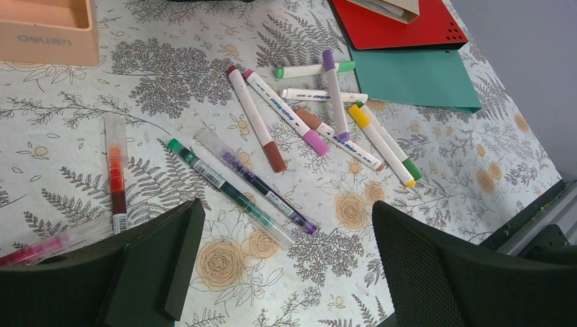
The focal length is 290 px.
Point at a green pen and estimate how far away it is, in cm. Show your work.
Pixel: (281, 235)
Edge pixels: (171, 139), (291, 245)
Size in pixels = √((291 - 171)² + (245 - 139)²) = 160 px
True size ≈ 14.1 cm
Depth = focal length × true size / size in pixels = 290 × 14.1 / 160 = 25.6 cm
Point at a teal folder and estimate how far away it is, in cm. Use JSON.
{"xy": [419, 78], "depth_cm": 44.8}
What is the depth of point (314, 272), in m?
0.27
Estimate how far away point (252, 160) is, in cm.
28.7
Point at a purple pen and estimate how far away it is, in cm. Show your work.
Pixel: (221, 151)
Edge pixels: (201, 132), (312, 233)
Size in pixels = √((312 - 201)² + (233 - 132)²) = 150 px
True size ≈ 14.0 cm
Depth = focal length × true size / size in pixels = 290 × 14.0 / 150 = 27.1 cm
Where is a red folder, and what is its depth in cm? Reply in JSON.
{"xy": [375, 32], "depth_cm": 43.2}
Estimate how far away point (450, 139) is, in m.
0.44
